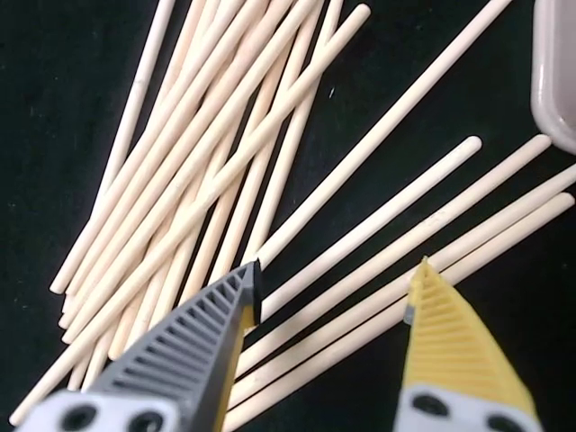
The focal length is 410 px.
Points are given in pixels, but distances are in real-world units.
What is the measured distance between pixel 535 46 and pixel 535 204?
2.36 inches

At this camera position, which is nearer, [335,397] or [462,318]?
[462,318]

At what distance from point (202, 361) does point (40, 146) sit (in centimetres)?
13.3

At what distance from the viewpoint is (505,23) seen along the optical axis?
15.2 centimetres

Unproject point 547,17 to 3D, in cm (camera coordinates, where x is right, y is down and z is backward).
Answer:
(9.8, -7.0, -14.7)

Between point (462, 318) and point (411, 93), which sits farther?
point (411, 93)

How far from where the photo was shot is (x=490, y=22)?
5.87 inches

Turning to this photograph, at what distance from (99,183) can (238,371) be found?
91mm

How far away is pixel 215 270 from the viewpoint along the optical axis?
150mm

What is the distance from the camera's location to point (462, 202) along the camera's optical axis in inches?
5.53

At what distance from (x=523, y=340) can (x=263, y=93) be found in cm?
12.4

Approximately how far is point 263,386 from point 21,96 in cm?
15.7

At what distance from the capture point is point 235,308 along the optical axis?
104 mm

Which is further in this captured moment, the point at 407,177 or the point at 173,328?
the point at 407,177

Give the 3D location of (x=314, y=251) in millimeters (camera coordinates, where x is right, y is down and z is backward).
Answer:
(13, 14, -147)

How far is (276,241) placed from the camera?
0.146 m

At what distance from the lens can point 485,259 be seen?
133 millimetres

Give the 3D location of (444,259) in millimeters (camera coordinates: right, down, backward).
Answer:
(55, 16, -136)

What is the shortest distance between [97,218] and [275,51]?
9.3 centimetres

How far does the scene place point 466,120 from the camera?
0.484ft

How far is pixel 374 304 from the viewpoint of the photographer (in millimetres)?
136
